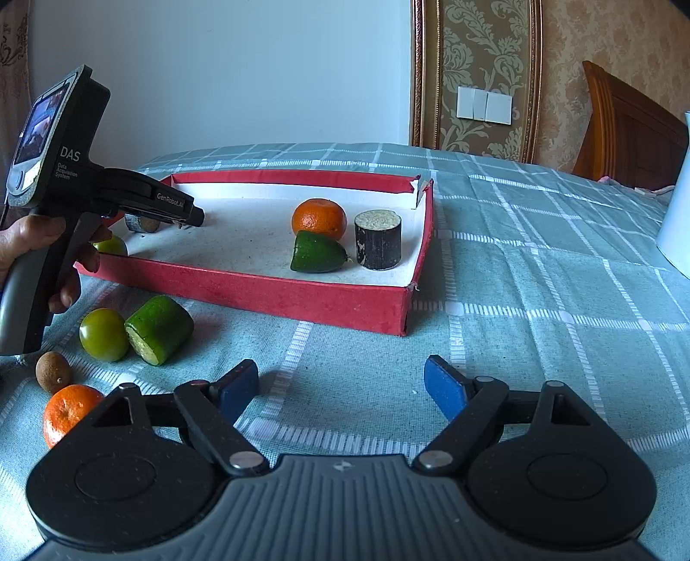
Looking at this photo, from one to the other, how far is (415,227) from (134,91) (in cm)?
94.7

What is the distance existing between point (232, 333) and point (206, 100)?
0.841m

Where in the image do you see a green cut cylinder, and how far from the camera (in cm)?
[159, 329], 15.8 cm

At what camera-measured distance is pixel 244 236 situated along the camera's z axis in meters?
0.283

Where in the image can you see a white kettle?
(676, 225)

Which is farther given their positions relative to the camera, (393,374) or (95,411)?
(393,374)

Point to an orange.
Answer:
(68, 412)

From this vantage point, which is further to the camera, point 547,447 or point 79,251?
point 79,251

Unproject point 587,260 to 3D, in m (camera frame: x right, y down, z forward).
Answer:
(0.246, -0.027, 0.255)

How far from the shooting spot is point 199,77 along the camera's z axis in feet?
2.284

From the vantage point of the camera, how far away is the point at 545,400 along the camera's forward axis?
0.238ft

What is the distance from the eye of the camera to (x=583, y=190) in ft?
1.473

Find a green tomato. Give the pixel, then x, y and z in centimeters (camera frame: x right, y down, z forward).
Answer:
(103, 334), at (-14.0, 2.7, 15.1)

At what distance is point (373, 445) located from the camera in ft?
0.427

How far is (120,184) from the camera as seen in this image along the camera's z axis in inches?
6.50

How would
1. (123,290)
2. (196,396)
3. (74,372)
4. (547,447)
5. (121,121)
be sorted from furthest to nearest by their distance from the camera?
1. (121,121)
2. (123,290)
3. (74,372)
4. (196,396)
5. (547,447)

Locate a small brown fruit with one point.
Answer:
(52, 371)

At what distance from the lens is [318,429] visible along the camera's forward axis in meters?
0.137

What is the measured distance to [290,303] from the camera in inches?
7.33

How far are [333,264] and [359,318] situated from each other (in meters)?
0.060

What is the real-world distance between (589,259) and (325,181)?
29.1 centimetres

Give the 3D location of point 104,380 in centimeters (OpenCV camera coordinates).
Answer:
(-14.3, 5.6, 15.0)
